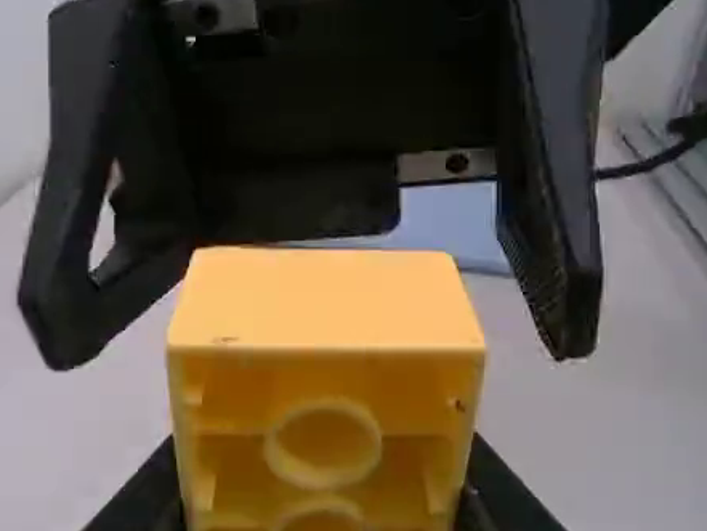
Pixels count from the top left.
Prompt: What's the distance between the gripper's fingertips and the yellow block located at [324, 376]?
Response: ~35 mm

